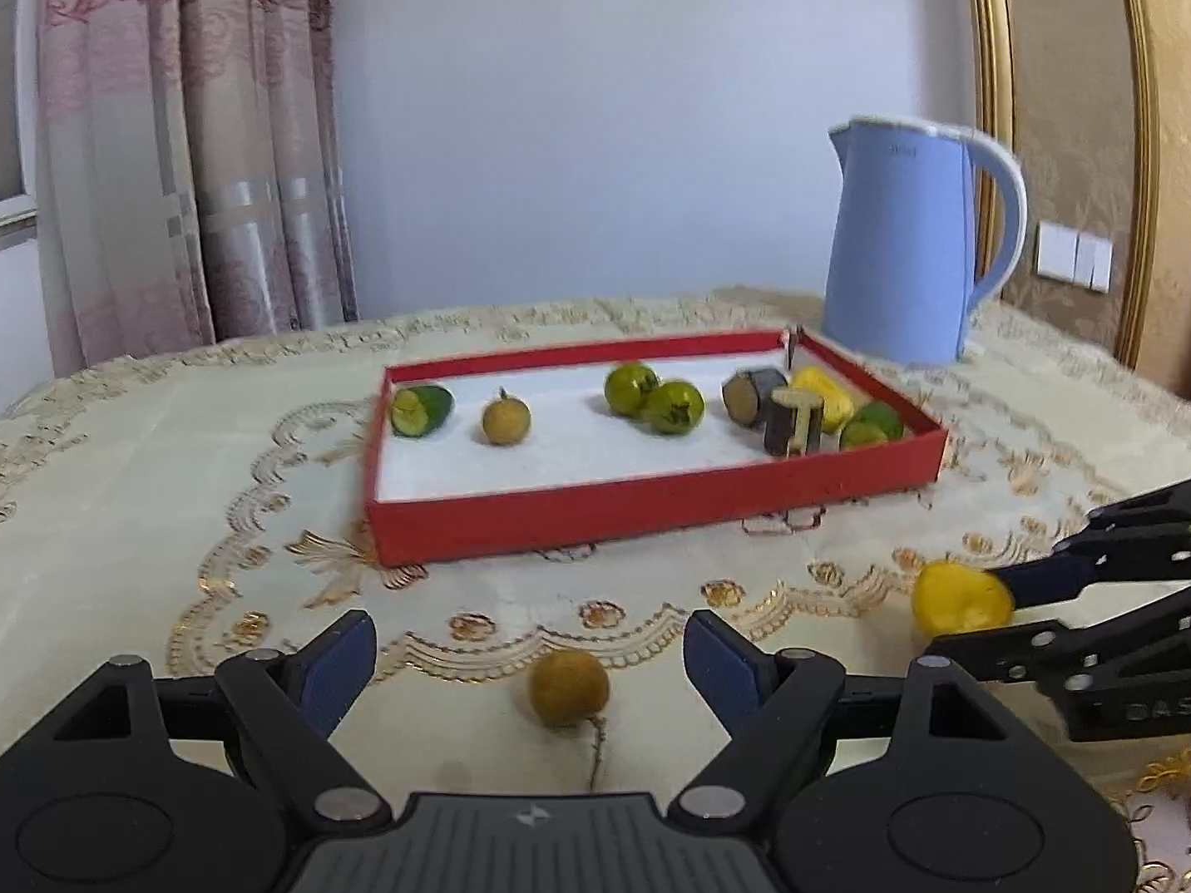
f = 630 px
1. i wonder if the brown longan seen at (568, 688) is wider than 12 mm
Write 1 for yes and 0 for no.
1
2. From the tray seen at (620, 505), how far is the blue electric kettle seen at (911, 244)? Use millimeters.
Roughly 421 mm.
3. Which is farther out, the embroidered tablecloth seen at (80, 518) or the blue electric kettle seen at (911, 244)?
It's the blue electric kettle.
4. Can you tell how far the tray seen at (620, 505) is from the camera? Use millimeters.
279 mm.
